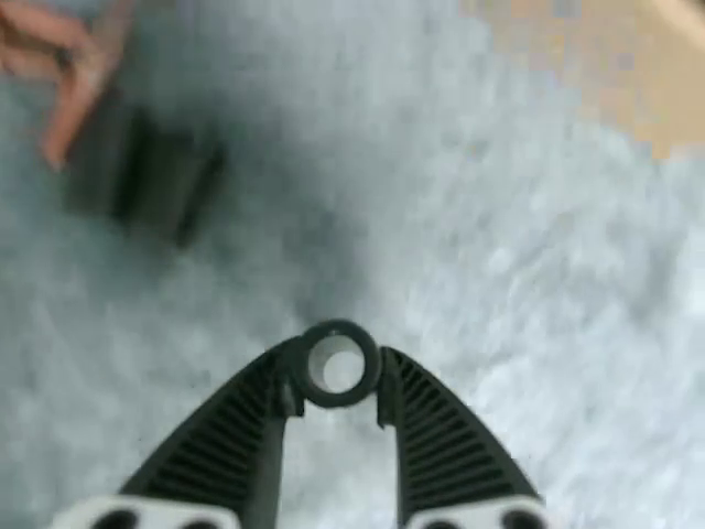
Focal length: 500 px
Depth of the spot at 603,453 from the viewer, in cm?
17.6
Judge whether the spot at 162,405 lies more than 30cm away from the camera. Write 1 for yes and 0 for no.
0
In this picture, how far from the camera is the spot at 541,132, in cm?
17.6
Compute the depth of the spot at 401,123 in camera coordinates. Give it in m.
0.170
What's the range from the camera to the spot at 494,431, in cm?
17.1
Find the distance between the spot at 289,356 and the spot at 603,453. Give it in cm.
12.8
